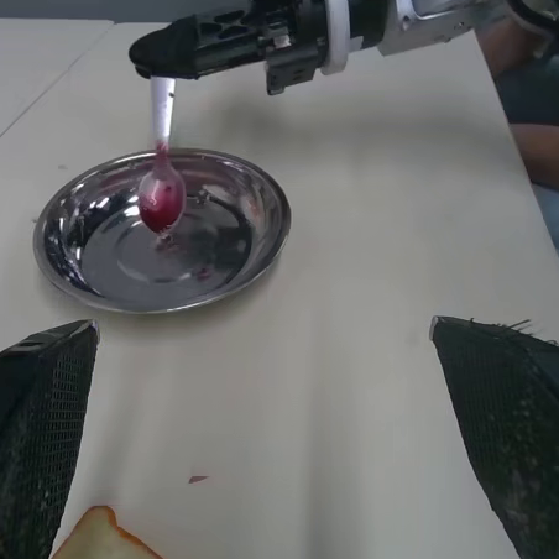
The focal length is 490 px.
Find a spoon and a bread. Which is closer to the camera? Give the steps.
Spoon: at (161, 188), depth ≈ 27.8 cm
Bread: at (100, 554), depth ≈ 16.0 cm
Comparison: 16.0 < 27.8
Closer to the camera: bread
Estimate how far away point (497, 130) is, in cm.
36.3
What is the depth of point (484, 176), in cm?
32.1
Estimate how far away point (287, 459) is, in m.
0.192
